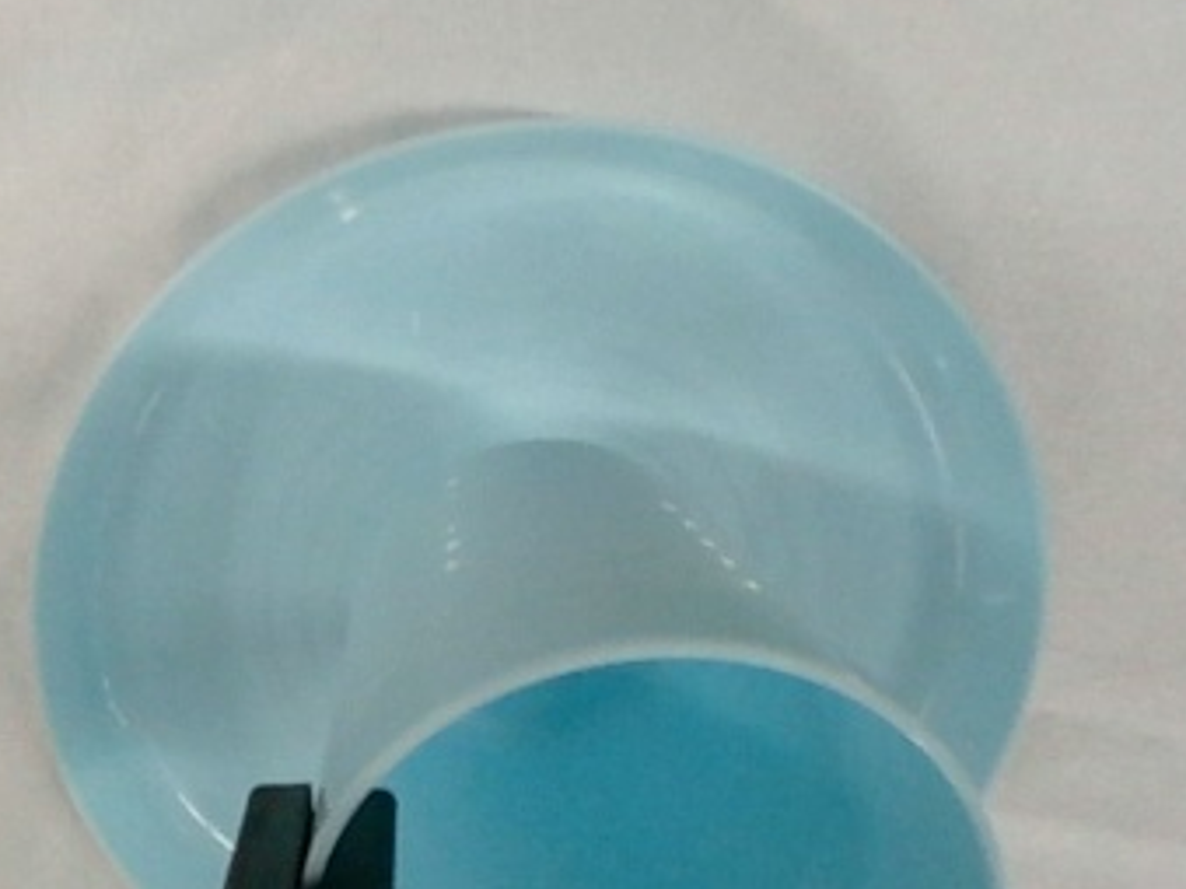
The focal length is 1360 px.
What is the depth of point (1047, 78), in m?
0.247
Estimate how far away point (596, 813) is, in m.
0.230
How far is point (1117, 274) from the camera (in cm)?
25.8
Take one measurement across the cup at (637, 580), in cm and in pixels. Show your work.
Real span: about 19.7 cm
Opposite edges: (77, 428), (1022, 685)
Span in pixels = sqrt((1022 - 77)^2 + (685 - 428)^2) = 979 px
